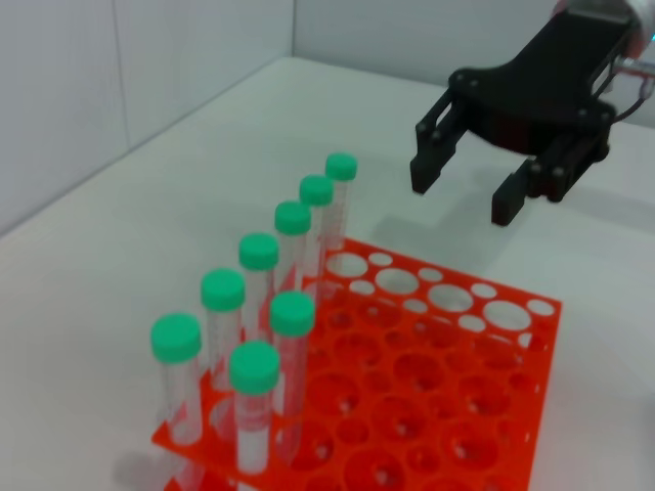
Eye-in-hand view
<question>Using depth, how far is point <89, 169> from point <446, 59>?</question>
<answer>Roughly 0.522 m</answer>
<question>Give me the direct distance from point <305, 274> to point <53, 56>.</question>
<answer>Roughly 0.290 m</answer>
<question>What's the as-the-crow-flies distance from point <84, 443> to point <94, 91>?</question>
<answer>Roughly 0.334 m</answer>
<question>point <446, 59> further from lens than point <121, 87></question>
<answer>Yes</answer>
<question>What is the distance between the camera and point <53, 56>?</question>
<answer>Roughly 0.501 m</answer>
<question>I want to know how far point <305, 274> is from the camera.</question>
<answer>Roughly 0.380 m</answer>
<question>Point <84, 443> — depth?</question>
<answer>Roughly 0.345 m</answer>
